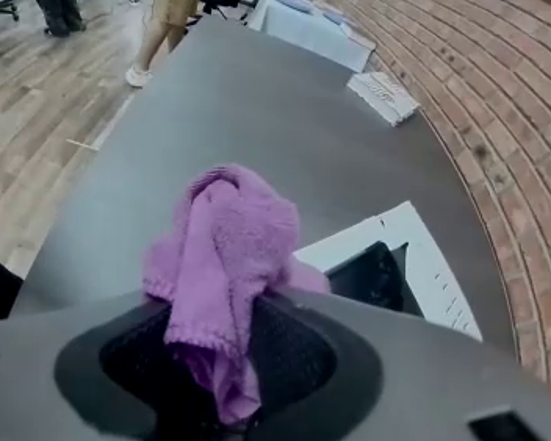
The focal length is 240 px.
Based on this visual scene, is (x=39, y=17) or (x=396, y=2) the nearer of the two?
(x=396, y=2)

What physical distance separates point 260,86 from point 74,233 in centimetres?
39.5

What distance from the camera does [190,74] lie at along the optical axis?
338 millimetres

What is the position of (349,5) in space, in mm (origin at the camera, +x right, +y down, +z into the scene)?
(639, -1497, 1290)

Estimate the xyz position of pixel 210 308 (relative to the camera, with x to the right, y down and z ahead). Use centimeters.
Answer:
(-2.1, 3.1, 7.9)

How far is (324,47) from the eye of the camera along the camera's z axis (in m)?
1.030

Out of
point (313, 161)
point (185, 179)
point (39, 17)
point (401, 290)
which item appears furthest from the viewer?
point (39, 17)

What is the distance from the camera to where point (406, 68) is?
33.19 inches

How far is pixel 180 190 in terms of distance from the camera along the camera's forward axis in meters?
0.239

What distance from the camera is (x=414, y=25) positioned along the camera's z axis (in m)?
0.785

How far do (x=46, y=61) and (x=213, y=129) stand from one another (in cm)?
191.7

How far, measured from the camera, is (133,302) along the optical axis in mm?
80

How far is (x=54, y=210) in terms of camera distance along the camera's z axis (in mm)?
720

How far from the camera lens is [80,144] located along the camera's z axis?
88.3 cm

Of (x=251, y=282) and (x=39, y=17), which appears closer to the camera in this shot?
(x=251, y=282)

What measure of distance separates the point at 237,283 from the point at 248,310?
1.2cm

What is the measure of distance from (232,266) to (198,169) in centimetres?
19.8
